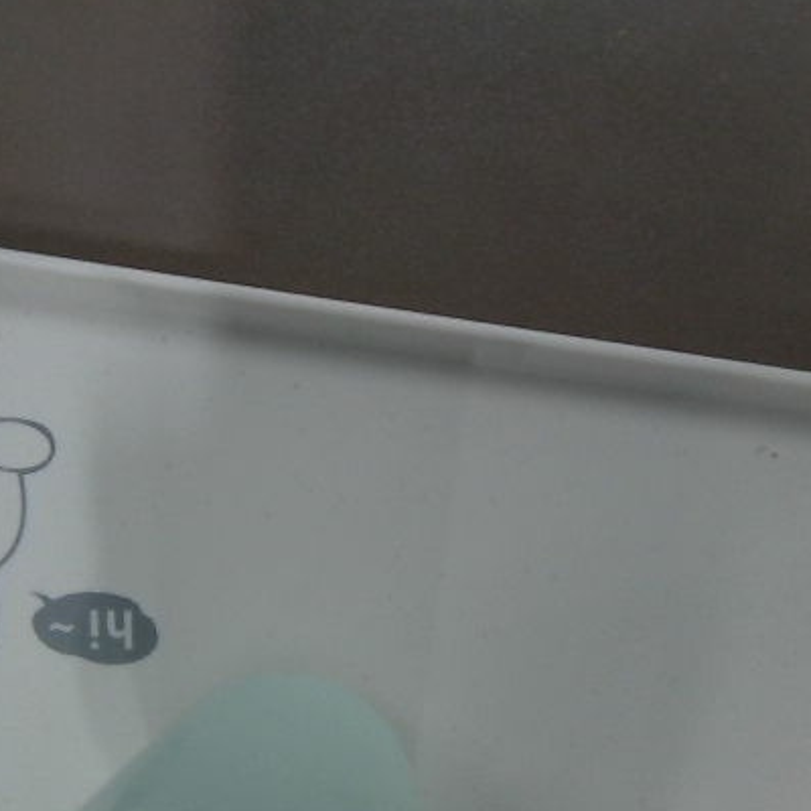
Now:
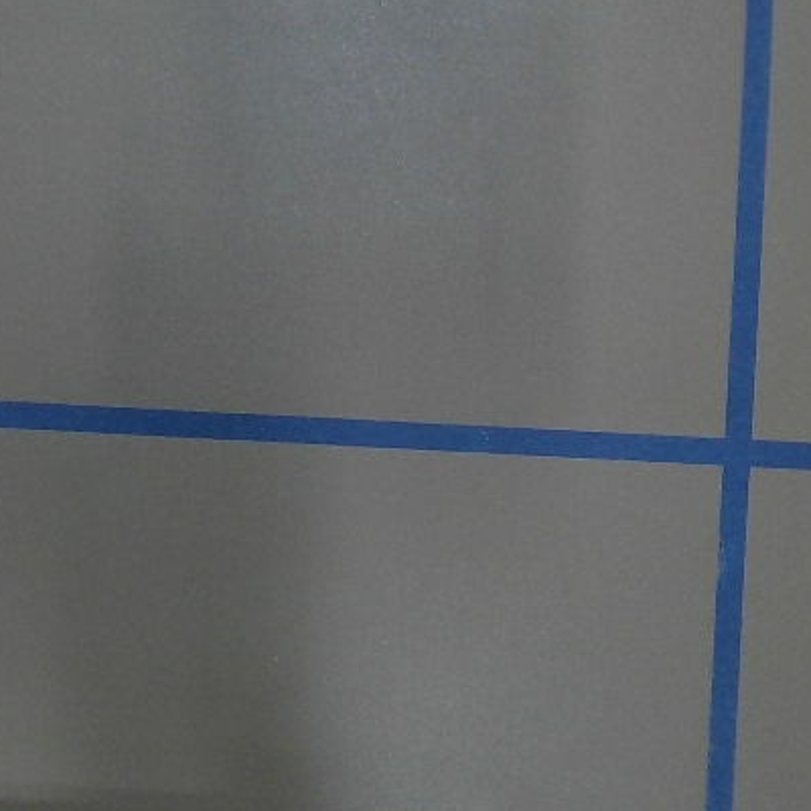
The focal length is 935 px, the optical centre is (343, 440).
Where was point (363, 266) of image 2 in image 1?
out of view
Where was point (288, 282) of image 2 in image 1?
out of view
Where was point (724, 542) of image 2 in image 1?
out of view
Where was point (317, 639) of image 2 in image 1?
[691, 0]
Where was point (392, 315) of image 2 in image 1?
out of view
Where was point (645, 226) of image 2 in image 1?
out of view
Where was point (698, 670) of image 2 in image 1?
out of view
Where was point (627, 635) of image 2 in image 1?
out of view
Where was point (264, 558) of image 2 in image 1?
out of view
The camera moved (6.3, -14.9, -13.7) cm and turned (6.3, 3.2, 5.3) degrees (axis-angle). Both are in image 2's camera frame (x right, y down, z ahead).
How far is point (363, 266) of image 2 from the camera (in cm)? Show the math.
In image 1: out of view, so can't triangulate
Depth ~ 34.4 cm
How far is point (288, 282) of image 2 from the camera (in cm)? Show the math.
In image 1: out of view, so can't triangulate
Depth ~ 34.4 cm
